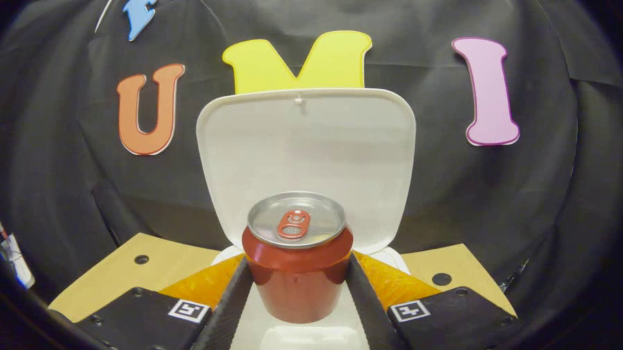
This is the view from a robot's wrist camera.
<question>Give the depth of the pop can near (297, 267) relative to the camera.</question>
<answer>I'd estimate 4.1 inches.</answer>
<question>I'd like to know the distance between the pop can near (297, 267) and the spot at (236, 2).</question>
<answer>Estimated: 26.5 inches.</answer>
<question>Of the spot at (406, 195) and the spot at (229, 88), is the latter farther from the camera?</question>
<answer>Yes.</answer>
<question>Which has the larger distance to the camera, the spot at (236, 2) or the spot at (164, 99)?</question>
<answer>The spot at (164, 99) is deeper.</answer>
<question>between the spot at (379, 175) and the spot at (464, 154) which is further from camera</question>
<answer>The spot at (464, 154) is more distant.</answer>
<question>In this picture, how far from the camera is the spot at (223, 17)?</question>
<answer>Depth: 16.1 inches.</answer>
